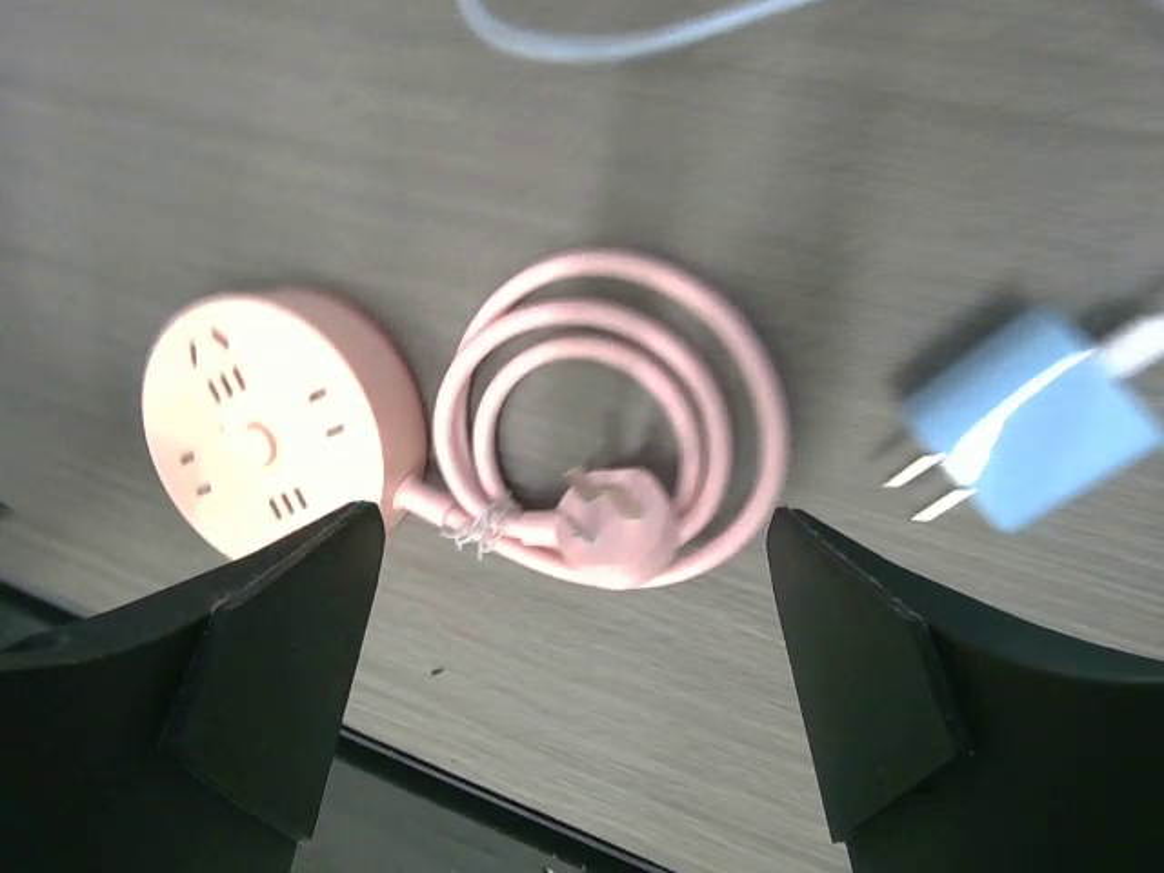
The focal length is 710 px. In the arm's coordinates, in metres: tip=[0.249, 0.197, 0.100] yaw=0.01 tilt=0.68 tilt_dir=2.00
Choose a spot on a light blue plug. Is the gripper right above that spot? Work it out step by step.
Light blue plug: at (1028, 419)
Where the gripper would land: (660, 427)
Offset right in the image ≈ 0.096 m
Offset up in the image ≈ 0.017 m
Image right, in the arm's axes = (cos(yaw), sin(yaw)) = (cos(0.01), sin(0.01)) = (1.000, 0.010)
Image up, in the arm's axes = (-sin(yaw), cos(yaw)) = (-0.010, 1.000)
Move = offset right × image right + offset up × image up = 0.096 × (1.000, 0.010) + 0.017 × (-0.010, 1.000) = (0.096, 0.018) m
New position = tip + move = (0.249, 0.197) + (0.096, 0.018) = (0.345, 0.215) m
Distance to move = √(0.096² + 0.018²) = 0.098 m
Lined up (within 0.02 m)? 0.098 ≥ 0.02, so no
